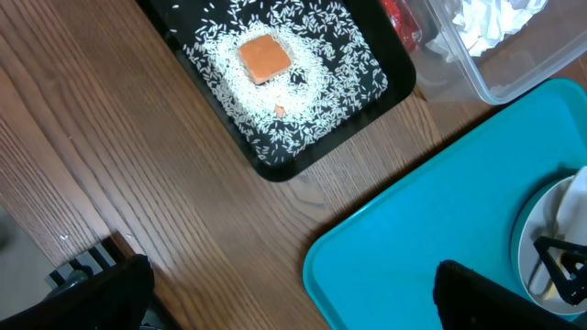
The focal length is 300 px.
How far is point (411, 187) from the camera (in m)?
0.351
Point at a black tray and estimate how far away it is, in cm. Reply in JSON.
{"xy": [368, 101], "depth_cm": 32.8}
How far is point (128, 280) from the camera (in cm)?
8.2
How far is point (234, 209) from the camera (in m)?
0.318
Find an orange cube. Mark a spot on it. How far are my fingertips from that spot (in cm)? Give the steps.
Where the fingertips would meet: pixel (291, 271), depth ≈ 9.5 cm
Orange cube: pixel (266, 56), depth ≈ 28.2 cm
Forward = object depth − fingertip depth = 28.2 − 9.5 = 18.7 cm
Right of the fingertips ≈ -2.6 cm
Down from the fingertips ≈ -13.8 cm
Distance = √(forward² + right² + down²) = √(18.7² + (-2.6)² + (-13.8)²) = 23.4 cm
